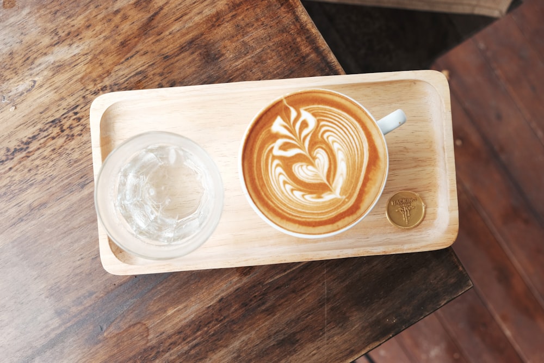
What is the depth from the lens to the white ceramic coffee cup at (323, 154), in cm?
46.4
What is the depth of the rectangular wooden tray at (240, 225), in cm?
49.5
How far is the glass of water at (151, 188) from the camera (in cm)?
48.6
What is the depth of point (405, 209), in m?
0.495
